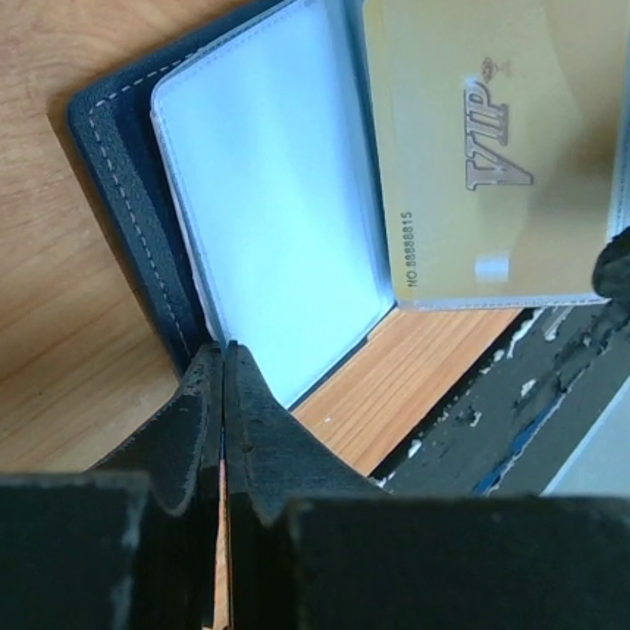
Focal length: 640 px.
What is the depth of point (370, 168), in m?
0.168
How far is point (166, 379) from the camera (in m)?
0.151
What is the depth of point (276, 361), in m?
0.164
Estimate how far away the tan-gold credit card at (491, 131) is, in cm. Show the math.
Real span: about 5.5 cm
Edges: (376, 142), (622, 119)
Span in pixels = sqrt((622 - 376)^2 + (142 - 119)^2) = 247 px
Depth = focal length * real span / span in pixels = 640 * 5.5 / 247 = 14.3 cm
